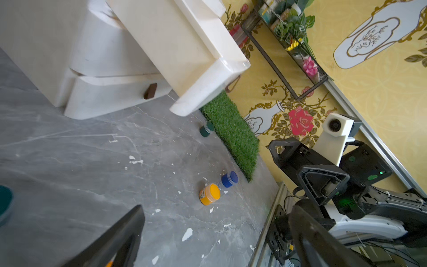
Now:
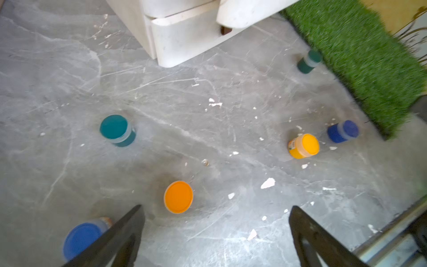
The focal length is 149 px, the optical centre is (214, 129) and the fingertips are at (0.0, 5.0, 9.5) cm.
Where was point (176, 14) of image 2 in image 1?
[108, 77]
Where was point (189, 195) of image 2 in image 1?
out of view
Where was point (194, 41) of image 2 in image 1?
[118, 100]
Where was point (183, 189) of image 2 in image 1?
out of view
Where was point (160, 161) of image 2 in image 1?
[59, 244]
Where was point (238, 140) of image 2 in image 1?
[160, 196]
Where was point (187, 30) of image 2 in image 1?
[116, 91]
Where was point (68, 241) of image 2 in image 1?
out of view
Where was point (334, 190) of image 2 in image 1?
[230, 225]
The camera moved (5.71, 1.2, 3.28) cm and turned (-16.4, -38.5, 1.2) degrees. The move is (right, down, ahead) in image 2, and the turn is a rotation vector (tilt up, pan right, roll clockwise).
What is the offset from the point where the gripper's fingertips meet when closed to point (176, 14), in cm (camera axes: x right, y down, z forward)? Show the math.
Match in image 1: (108, 77)
Lens distortion: small
With the camera's turn undone = (108, 77) rotated by (16.4, 38.5, -1.2) degrees = (216, 40)
Disparity in x = 216 - 176 = 40 px
Pixels from centre = 216 - 214 = 2 px
Depth = (focal length * move right - pixels from centre * move ahead) / disparity = (149 * 5.71 - 2 * 3.28) / 40 = (850.79 - 6.56) / 40 = 844.23 / 40 = 21.1 cm
Right of the camera ≈ -5.5 cm
Down from the camera ≈ -15.3 cm
Offset = (right, down, depth) - fingertips = (-5.5, -15.3, 21.1) - (0.0, 5.0, 9.5) = (-5.5, -20.3, 11.6) cm
If I closed now, would that point be between the fingertips? no
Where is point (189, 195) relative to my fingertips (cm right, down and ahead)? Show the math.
Match in image 1: out of view, so can't triangulate
Estimated depth ≈ 17.5 cm
Right of the camera ≈ -3.0 cm
Down from the camera ≈ 7.2 cm
Offset = (right, down, depth) - fingertips = (-3.0, 7.2, 17.5) - (0.0, 5.0, 9.5) = (-3.0, 2.2, 8.0) cm
If I closed now, would that point be between the fingertips? no
